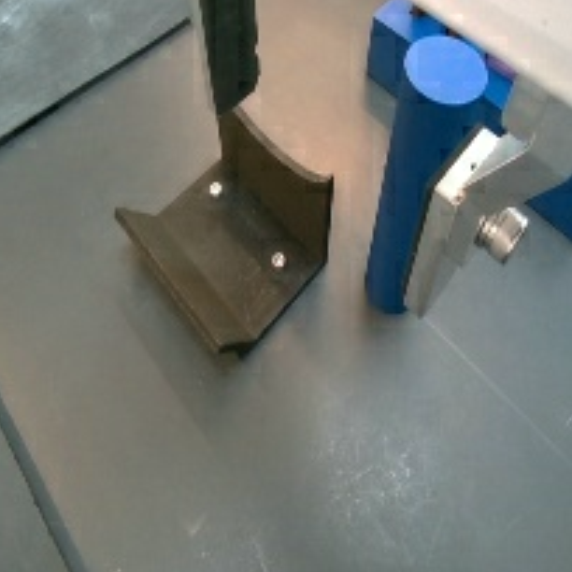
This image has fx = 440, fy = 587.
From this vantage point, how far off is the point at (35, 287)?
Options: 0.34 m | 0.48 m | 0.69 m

0.34 m

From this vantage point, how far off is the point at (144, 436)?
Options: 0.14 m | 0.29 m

0.29 m

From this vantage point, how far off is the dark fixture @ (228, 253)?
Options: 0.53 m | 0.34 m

0.34 m

